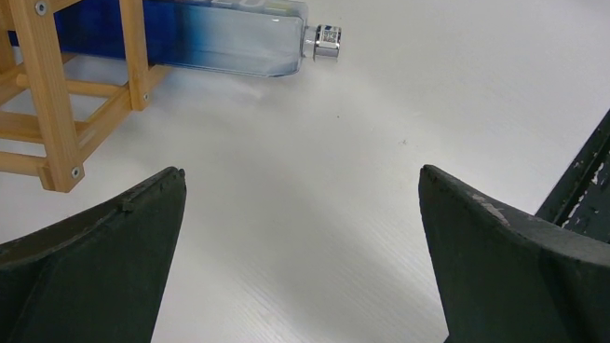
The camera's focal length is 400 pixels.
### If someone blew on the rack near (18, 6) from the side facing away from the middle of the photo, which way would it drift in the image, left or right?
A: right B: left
A: right

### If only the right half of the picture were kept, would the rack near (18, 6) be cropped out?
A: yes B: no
A: yes

